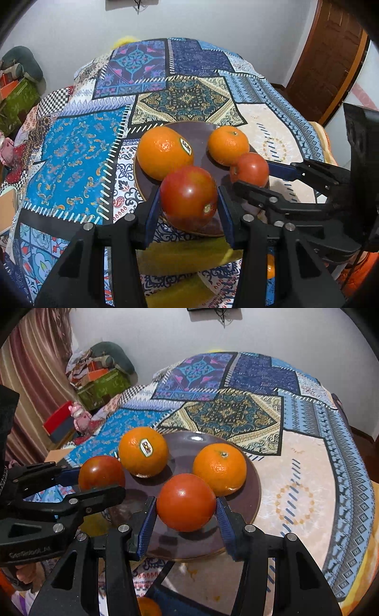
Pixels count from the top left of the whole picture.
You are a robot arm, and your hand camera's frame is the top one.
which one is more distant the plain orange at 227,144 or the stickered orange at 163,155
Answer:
the plain orange
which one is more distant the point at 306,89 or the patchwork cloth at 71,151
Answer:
the point at 306,89
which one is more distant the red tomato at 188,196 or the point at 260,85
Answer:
the point at 260,85
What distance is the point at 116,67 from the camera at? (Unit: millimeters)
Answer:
about 334 millimeters
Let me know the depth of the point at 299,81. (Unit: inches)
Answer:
about 55.9 inches
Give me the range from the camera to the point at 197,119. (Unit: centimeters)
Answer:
about 28.7 centimeters
